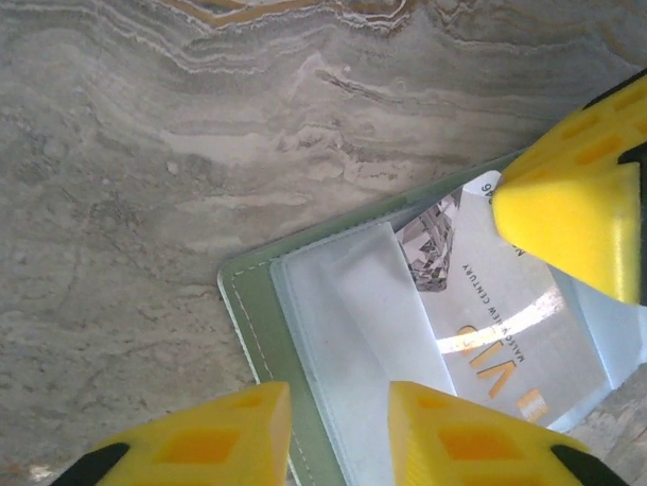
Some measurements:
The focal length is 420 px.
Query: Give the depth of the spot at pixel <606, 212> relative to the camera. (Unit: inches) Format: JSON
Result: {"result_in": 3.4}
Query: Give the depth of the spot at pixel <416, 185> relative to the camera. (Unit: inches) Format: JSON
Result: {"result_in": 5.0}
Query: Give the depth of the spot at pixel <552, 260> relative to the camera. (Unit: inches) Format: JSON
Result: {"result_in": 4.2}
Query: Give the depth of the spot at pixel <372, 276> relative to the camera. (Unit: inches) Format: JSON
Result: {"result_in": 4.8}
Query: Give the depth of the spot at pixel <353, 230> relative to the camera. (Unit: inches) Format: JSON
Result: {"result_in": 4.7}
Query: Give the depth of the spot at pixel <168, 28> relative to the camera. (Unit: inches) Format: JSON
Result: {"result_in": 3.8}
